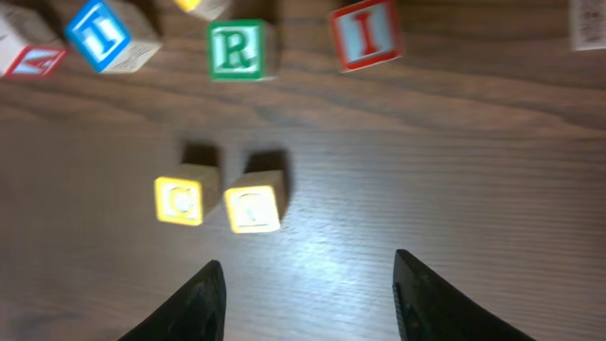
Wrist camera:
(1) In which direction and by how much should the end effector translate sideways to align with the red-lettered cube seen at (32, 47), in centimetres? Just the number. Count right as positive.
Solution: -16.2
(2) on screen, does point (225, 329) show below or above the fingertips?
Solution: Below
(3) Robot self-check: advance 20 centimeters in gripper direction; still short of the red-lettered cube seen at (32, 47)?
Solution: No
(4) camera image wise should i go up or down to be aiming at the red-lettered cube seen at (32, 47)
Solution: up
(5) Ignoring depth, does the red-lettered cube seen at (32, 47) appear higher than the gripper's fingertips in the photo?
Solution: Yes
